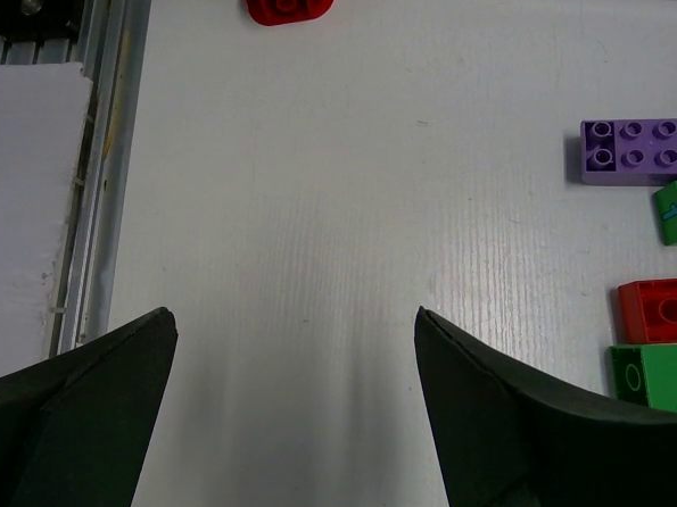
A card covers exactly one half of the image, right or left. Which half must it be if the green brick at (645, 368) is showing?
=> left
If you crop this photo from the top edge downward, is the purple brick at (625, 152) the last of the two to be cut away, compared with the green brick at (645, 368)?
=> no
